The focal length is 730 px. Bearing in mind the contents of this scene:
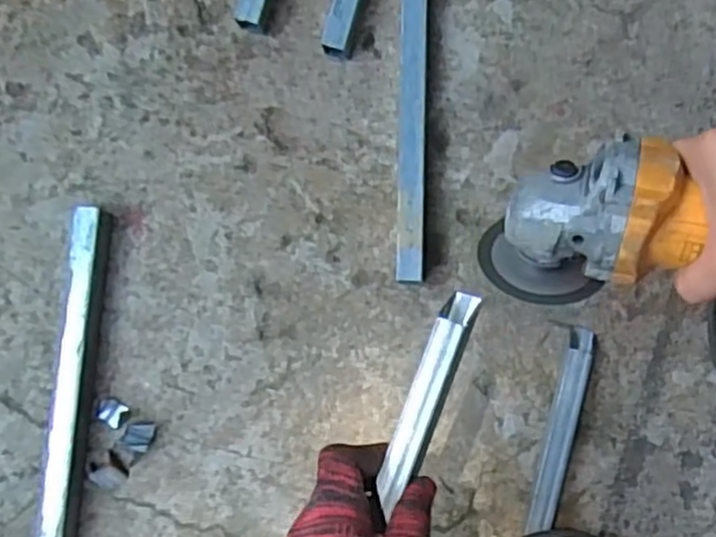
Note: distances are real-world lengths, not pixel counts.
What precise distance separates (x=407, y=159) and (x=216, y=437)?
0.851 ft

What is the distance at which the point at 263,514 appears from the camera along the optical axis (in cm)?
57.0

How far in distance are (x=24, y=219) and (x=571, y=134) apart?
1.418 feet

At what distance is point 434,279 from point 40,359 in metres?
0.310

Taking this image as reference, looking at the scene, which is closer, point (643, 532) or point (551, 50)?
point (643, 532)

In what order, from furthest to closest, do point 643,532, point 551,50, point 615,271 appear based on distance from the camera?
point 551,50, point 643,532, point 615,271

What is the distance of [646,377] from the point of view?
1.792ft

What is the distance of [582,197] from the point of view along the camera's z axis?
0.408 metres

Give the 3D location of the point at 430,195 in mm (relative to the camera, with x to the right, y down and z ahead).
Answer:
(59, -57, 586)

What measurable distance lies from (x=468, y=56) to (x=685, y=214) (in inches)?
10.60

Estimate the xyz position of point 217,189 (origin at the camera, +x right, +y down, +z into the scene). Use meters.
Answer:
(-0.107, -0.060, 0.606)

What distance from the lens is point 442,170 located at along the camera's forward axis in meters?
0.587

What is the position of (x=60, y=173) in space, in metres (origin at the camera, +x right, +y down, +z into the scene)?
(-0.227, -0.071, 0.623)

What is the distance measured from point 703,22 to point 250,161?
37.8 centimetres

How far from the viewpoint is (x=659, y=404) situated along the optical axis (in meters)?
0.542

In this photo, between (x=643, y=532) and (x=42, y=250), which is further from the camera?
(x=42, y=250)

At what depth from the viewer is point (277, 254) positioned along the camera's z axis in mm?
594

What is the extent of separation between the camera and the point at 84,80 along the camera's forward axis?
2.073 ft

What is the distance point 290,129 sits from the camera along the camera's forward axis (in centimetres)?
60.7

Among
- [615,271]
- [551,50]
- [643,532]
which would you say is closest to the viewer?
[615,271]

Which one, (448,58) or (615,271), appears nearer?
(615,271)

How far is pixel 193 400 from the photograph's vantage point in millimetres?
586

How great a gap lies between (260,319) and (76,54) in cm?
25.4
